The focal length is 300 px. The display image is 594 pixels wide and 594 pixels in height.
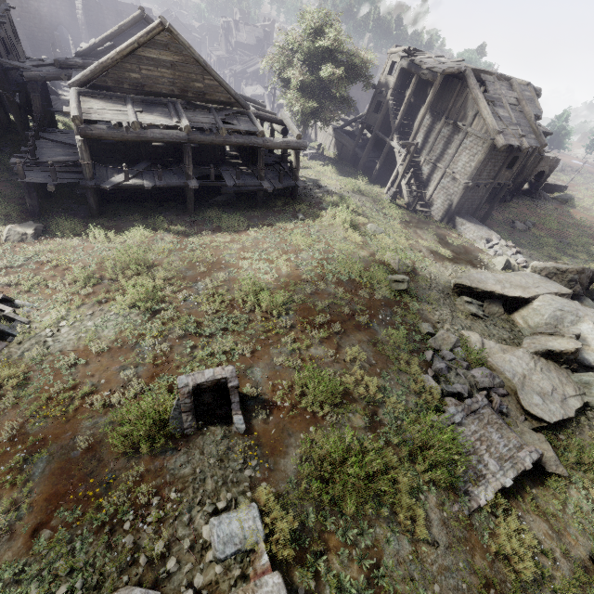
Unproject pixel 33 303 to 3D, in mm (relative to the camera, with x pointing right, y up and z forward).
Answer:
(-9005, -206, 10164)

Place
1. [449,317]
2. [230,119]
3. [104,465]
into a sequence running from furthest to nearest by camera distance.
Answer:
[230,119] → [449,317] → [104,465]

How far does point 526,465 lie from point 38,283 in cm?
1659

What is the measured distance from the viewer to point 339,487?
6.35 m

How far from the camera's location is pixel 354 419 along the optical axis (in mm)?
7762

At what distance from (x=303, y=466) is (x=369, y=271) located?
9.86 metres

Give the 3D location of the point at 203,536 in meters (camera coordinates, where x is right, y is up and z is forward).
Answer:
(-1.63, -4.19, 5.19)

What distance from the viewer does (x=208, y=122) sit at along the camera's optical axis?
15.6 metres

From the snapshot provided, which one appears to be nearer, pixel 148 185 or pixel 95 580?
pixel 95 580

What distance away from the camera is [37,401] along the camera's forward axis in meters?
7.34

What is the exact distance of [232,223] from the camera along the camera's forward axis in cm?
1623

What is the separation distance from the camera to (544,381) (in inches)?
421

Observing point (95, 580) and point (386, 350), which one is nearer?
point (95, 580)

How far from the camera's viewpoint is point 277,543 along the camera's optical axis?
17.2ft

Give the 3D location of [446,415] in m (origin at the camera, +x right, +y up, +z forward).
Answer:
(4.23, -3.34, 8.38)

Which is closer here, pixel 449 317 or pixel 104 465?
pixel 104 465

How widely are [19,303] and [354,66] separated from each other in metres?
27.5

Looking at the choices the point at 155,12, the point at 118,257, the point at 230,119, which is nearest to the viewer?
the point at 118,257

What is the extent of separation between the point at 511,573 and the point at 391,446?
314 cm

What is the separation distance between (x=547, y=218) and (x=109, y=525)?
39.4 m

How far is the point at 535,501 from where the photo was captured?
302 inches

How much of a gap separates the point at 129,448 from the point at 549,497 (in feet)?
34.8

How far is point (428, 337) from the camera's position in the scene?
1155cm
